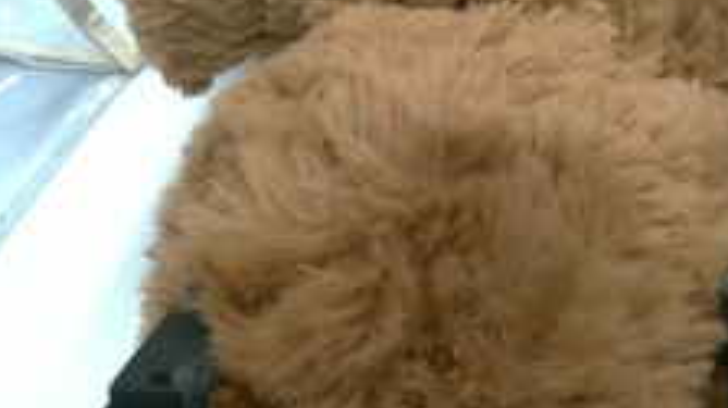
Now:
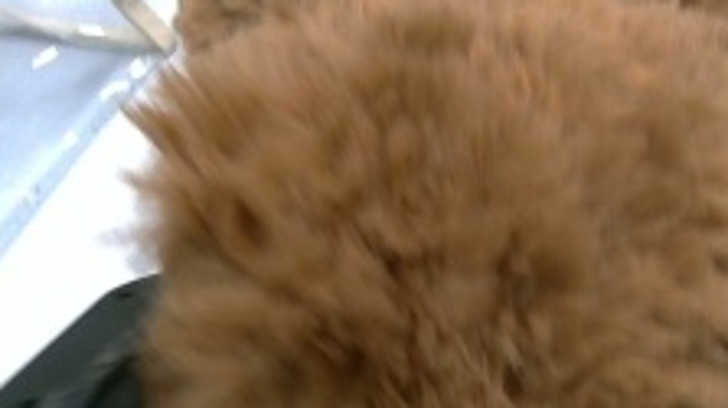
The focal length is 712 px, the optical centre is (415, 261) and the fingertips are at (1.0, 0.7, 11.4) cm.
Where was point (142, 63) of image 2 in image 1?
[108, 84]
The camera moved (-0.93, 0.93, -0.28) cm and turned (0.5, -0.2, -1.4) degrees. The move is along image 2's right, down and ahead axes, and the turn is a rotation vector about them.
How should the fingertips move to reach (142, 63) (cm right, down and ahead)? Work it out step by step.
Same point in image 1: (108, 84)
Lens distortion: small
With the camera's turn undone = (108, 84) rotated by (-0.5, 0.2, 1.4) degrees = (116, 83)
Shift in x = 116 - 142 = -26 px
Pixels from centre = 116 - 415 = -299 px
Depth = (focal length · move right - pixels from centre · move ahead) / shift = (712 · (-0.93) - (-299) · (-0.28)) / (-26) = (-662.16 - 83.72) / (-26) = -745.88 / (-26) = 28.7 cm
Right of the camera = (x - centre x) · depth / focal length = (142 - 415) · 28.7 / 712 = -11.0 cm
Down from the camera = (y - centre y) · depth / focal length = (63 - 261) · 28.7 / 712 = -8.0 cm
Offset = (right, down, depth) - fingertips = (-11.0, -8.0, 28.7) - (1.0, 0.7, 11.4) = (-12.0, -8.7, 17.3) cm
Between the fingers? no
